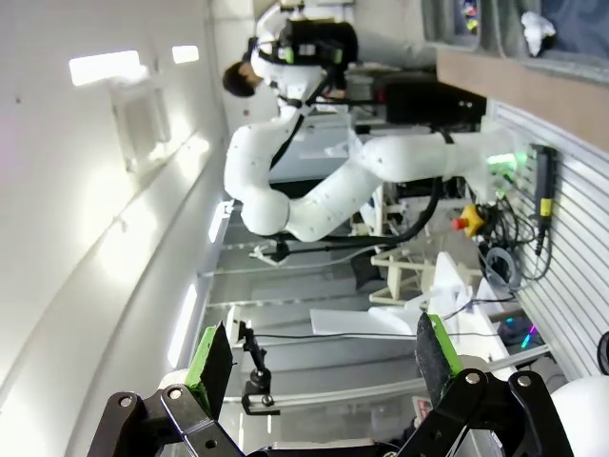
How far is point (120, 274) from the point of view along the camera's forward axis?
7.184 ft

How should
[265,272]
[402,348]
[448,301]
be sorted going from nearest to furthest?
[448,301], [402,348], [265,272]

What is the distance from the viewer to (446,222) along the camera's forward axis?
280.6cm

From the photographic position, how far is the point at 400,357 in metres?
3.335

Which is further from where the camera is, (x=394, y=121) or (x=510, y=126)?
(x=394, y=121)

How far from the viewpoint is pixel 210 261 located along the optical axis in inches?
161.47

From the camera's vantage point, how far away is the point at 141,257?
250.2 cm

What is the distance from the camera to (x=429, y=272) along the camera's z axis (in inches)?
95.86

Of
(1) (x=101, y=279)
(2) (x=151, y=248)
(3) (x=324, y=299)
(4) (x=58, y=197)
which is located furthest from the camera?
(3) (x=324, y=299)

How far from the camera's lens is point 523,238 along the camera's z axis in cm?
77.4

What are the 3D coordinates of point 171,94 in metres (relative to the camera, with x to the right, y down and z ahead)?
(-1.366, -1.476, 3.264)

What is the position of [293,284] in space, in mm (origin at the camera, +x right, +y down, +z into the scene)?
(-106, 559, 4037)

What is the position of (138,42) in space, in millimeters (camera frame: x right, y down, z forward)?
(-1443, -1702, 2492)

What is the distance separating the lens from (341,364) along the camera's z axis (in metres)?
3.369

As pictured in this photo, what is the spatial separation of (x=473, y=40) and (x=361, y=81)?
1575 mm

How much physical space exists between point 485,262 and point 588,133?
601mm

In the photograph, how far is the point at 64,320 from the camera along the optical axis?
1532mm

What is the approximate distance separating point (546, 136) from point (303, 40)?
583mm

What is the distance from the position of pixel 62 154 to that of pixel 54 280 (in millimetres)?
712

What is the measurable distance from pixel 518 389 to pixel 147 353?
2743 millimetres

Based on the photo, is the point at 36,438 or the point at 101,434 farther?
the point at 36,438

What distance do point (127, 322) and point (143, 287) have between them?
36.0cm

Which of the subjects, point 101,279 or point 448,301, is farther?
point 101,279
